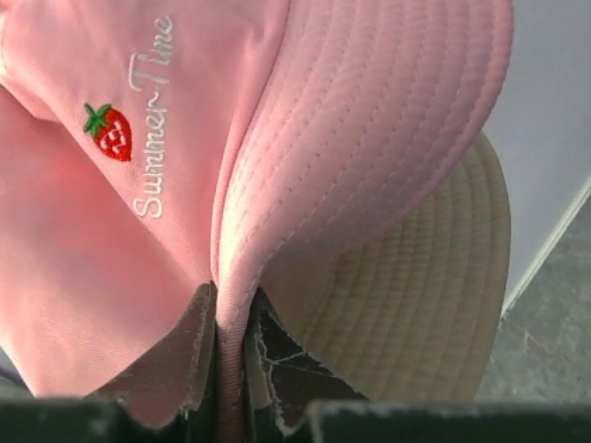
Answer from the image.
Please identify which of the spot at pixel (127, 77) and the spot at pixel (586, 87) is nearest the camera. The spot at pixel (127, 77), by the look of it.
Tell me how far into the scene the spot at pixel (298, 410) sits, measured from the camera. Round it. Maybe 7 centimeters.
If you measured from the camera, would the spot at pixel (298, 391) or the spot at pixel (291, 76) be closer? The spot at pixel (298, 391) is closer.
